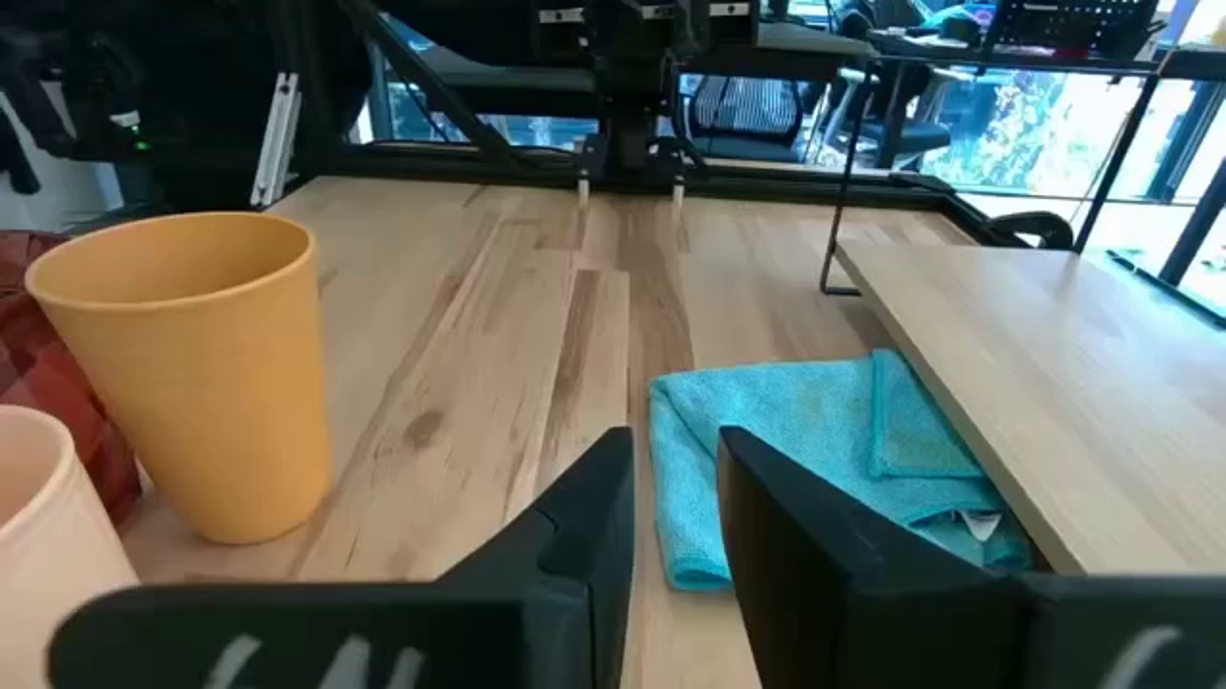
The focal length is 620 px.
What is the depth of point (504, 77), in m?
1.052
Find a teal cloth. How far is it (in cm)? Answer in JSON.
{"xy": [801, 404], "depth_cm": 34.9}
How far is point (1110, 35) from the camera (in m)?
2.135
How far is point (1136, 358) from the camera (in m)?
0.354
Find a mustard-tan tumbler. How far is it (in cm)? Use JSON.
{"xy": [227, 395], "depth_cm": 21.4}
